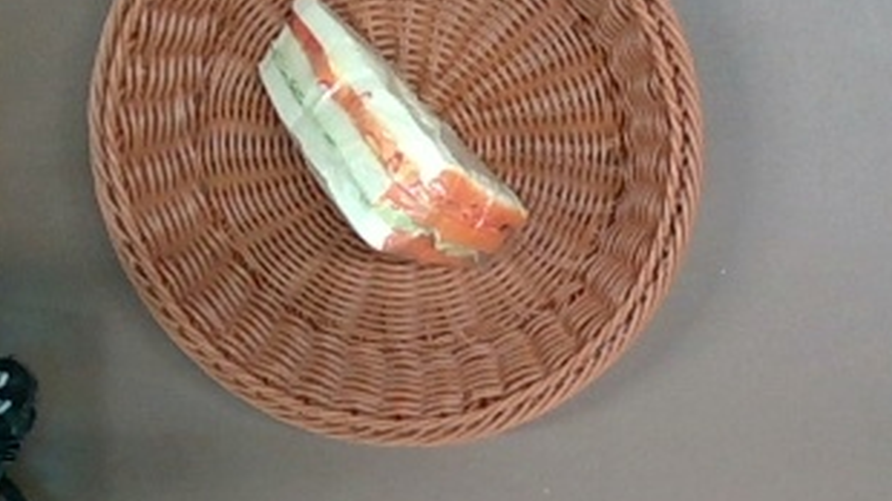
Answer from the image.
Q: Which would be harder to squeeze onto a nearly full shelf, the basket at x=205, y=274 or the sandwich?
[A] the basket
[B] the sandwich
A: A
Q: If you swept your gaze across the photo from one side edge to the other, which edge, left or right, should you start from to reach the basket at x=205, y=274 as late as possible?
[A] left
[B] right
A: B
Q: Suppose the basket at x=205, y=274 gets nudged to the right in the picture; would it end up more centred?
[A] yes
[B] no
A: A
